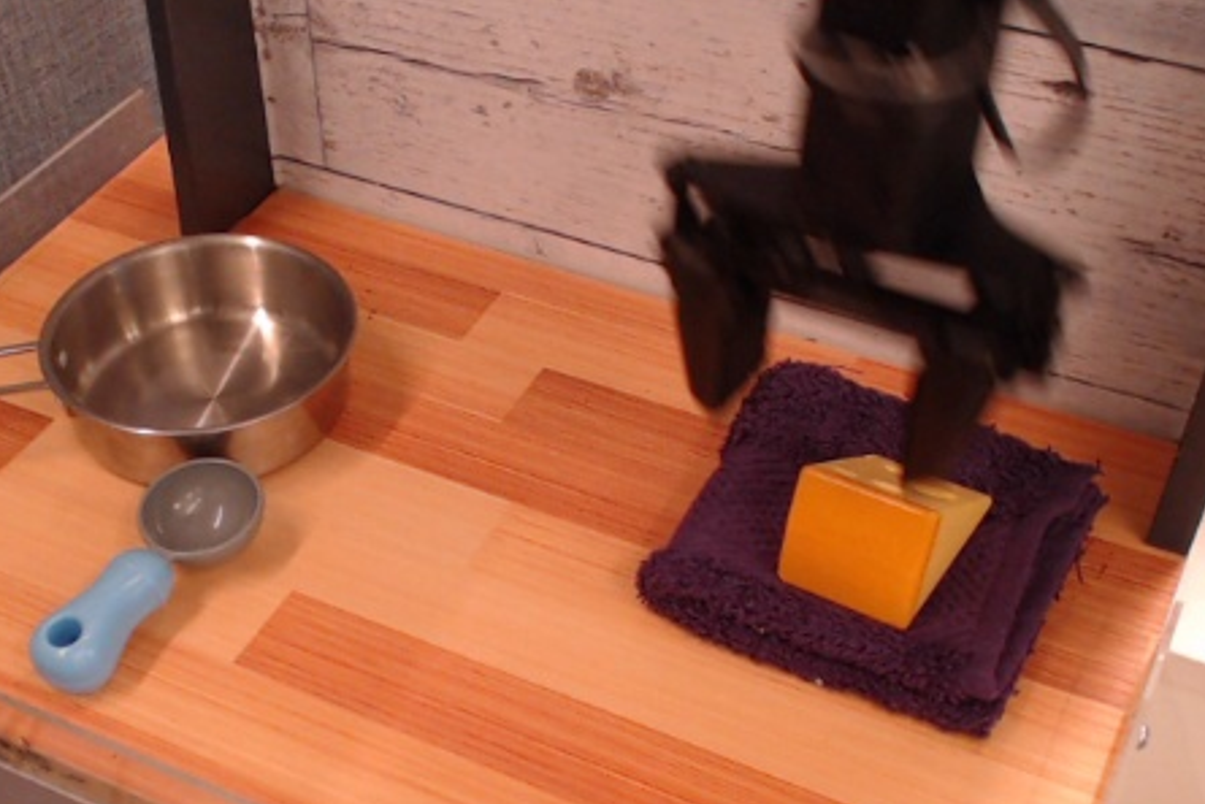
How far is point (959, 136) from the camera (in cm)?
38.0
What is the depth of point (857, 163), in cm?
36.6
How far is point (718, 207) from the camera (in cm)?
40.7
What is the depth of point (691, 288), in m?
0.411
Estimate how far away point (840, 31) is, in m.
0.348
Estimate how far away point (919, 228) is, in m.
0.381
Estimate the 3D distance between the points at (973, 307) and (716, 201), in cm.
7.0
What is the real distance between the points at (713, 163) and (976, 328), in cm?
7.6
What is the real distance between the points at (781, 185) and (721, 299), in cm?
3.1
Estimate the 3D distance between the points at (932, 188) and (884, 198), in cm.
1.7
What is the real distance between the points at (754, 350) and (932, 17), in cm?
12.4
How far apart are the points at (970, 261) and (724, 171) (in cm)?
6.4
